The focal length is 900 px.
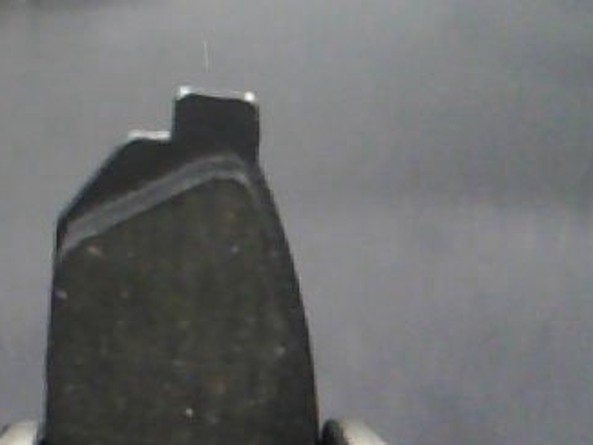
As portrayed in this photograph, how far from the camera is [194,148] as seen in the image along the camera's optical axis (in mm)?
124

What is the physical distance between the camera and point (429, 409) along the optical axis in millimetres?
463

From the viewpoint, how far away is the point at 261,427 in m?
0.12

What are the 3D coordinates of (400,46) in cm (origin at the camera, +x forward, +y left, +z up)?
(83.7, -9.2, 15.8)

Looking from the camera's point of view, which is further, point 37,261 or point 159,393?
point 37,261

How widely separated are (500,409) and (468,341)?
5.1 centimetres

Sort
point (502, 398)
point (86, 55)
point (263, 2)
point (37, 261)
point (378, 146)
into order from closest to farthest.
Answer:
point (502, 398), point (37, 261), point (378, 146), point (86, 55), point (263, 2)

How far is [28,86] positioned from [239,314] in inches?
27.97

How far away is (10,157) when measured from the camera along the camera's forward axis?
0.67 metres

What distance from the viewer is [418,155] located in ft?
2.21

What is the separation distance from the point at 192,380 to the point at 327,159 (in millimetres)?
558

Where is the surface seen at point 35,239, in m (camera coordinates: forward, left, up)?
(0.582, 0.172, -0.011)

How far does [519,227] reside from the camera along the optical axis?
1.969 feet

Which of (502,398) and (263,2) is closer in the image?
(502,398)

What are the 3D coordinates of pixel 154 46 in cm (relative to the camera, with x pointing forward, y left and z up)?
(84.5, 13.4, 16.6)

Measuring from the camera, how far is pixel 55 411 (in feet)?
0.37

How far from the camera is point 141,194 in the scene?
0.389 feet

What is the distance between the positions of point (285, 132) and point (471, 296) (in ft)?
0.75

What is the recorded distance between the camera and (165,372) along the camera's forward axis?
115mm

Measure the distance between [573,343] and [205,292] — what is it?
0.42 m

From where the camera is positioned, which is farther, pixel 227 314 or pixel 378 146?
pixel 378 146

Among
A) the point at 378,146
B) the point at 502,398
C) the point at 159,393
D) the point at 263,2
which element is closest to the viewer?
the point at 159,393

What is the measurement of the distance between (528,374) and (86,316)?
405 millimetres
